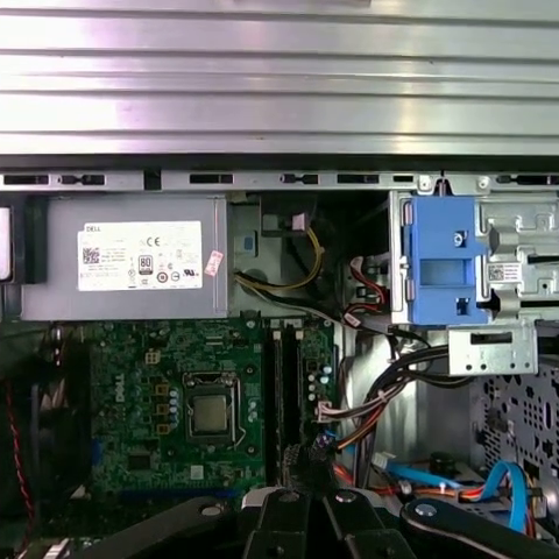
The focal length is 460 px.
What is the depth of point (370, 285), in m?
0.373
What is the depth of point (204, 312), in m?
0.294
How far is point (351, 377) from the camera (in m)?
0.456
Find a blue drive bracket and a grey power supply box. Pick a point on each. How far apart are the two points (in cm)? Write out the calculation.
Blue drive bracket: at (441, 245), depth ≈ 29.1 cm
Grey power supply box: at (134, 256), depth ≈ 29.1 cm
Difference across the image ≈ 19.4 cm
Depth difference = 29.1 − 29.1 = 0.0 cm
Straight-line distance = √(difference across the image² + depth difference²) = √(19.4² + 0.0²) = 19.4 cm
